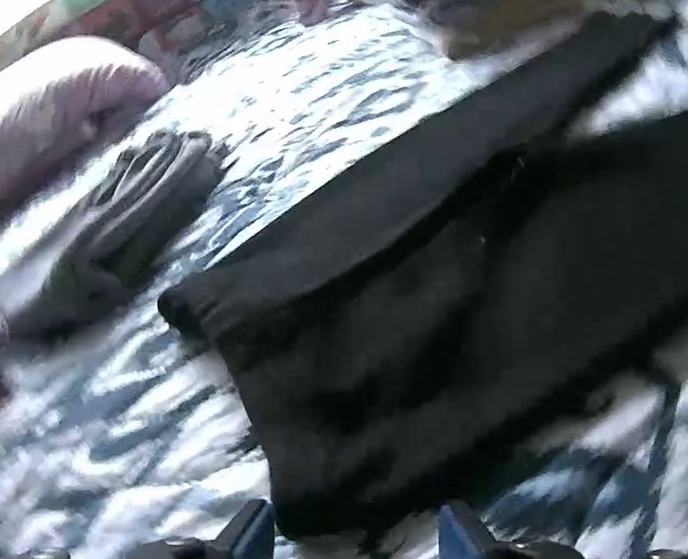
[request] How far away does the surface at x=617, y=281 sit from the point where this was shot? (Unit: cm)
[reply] 20.6 cm.
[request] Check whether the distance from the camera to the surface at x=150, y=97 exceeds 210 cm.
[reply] No.
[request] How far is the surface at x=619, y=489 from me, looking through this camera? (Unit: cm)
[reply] 14.5 cm.
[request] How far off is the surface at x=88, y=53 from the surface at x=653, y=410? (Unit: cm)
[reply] 136.9 cm.
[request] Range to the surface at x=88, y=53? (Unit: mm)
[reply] 1229 mm.
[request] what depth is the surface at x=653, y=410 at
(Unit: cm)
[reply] 16.1 cm.
